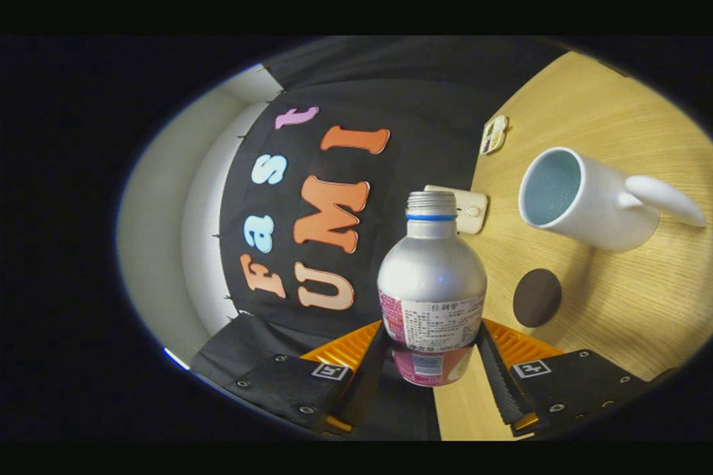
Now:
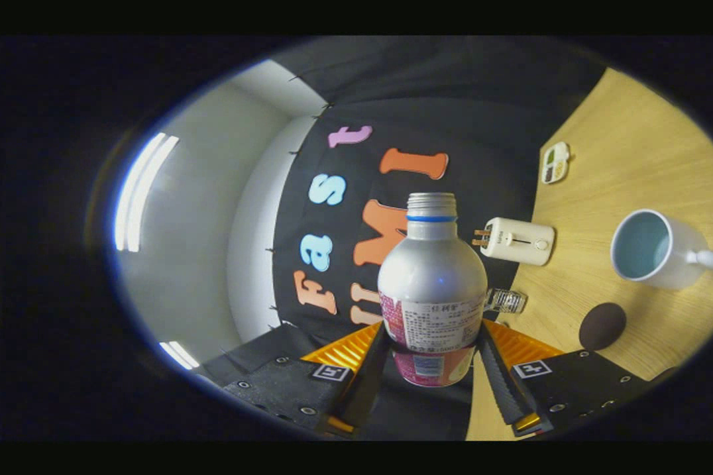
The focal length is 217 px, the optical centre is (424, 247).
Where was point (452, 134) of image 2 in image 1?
[395, 111]
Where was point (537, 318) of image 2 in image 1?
hidden
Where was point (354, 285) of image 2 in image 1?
[297, 264]
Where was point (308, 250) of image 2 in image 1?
[251, 232]
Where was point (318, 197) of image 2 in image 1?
[260, 177]
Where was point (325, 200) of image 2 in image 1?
[266, 180]
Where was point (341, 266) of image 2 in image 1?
[283, 246]
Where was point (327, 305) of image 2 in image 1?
[275, 288]
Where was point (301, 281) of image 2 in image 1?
[247, 265]
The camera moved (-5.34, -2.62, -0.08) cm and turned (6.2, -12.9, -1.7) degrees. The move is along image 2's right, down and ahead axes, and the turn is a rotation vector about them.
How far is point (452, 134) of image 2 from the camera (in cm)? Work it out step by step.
Match in image 1: (395, 111)
Lens distortion: too large to triangulate
Depth by eye ≈ 76.9 cm
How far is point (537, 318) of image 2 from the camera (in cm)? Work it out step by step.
Match in image 1: hidden, so can't triangulate
Depth by eye ≈ 46.3 cm
